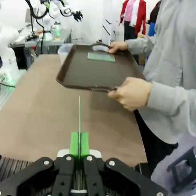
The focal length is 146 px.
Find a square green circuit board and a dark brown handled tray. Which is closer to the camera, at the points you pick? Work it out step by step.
Square green circuit board: pixel (101, 57), depth ≈ 61.7 cm
Dark brown handled tray: pixel (93, 78), depth ≈ 48.3 cm
Depths: 48.3 < 61.7
Closer: dark brown handled tray
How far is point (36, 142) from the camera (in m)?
0.483
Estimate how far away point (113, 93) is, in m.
0.377
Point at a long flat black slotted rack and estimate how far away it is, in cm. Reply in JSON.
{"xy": [8, 167], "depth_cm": 37.9}
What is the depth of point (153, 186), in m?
0.068
